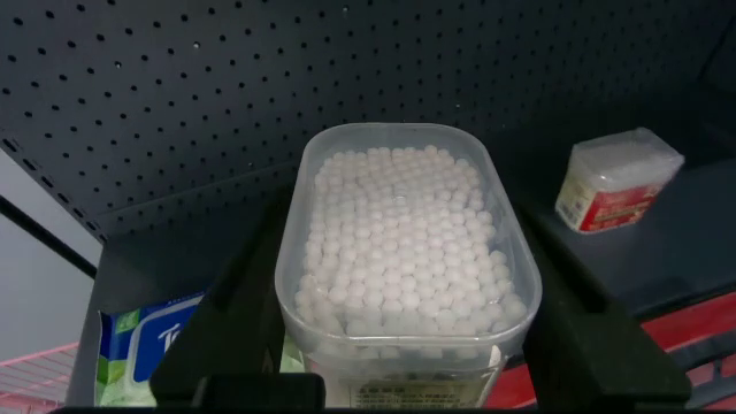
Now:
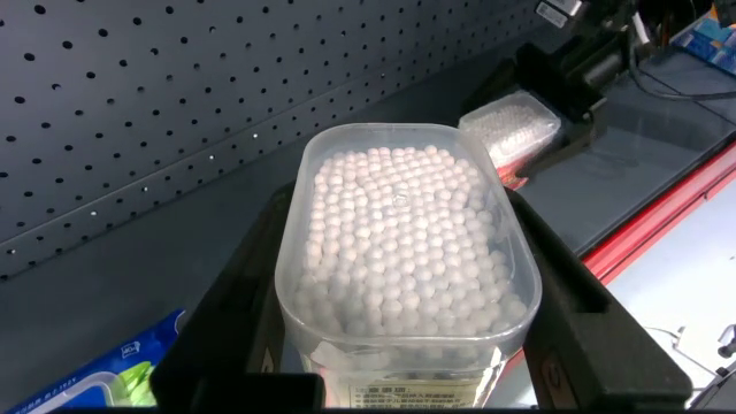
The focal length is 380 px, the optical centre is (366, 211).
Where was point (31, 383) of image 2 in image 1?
[192, 289]
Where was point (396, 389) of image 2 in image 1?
moved
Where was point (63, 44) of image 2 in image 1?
[276, 50]
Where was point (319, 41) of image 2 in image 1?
[455, 71]
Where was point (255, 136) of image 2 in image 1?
hidden
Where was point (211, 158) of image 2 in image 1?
hidden
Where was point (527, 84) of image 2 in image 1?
[650, 124]
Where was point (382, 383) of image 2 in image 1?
moved
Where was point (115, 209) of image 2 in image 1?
[270, 181]
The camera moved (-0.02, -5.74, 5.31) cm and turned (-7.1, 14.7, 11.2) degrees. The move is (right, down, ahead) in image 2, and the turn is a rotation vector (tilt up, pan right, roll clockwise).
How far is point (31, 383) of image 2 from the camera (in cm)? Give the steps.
Match in image 1: (192, 289)
Lens distortion: small
Without the rotation = (192, 289) rotated by (7.1, -14.7, -11.2) degrees = (80, 297)
Parallax in y = 297 - 383 = -86 px
Pixels from centre = 297 - 211 = 86 px
Depth = (focal length · move down - pixels from centre · move ahead) / parallax = (380 · (-5.74) - 86 · 5.31) / (-86) = (-2181.2 - 456.66) / (-86) = -2637.86 / (-86) = 30.7 cm
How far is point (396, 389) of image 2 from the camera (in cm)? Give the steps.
Match in image 1: it moved, so can't triangulate
Depth ≈ 9.2 cm
